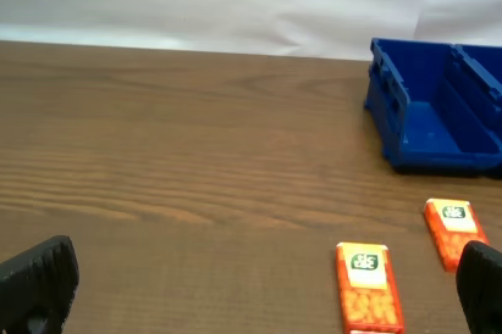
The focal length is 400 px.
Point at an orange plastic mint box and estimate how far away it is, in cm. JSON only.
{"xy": [371, 309], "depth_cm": 25.5}
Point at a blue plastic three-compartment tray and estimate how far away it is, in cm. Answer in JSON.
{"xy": [496, 110], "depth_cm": 36.6}
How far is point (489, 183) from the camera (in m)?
0.383
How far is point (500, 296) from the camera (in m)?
0.075
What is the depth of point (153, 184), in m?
0.364
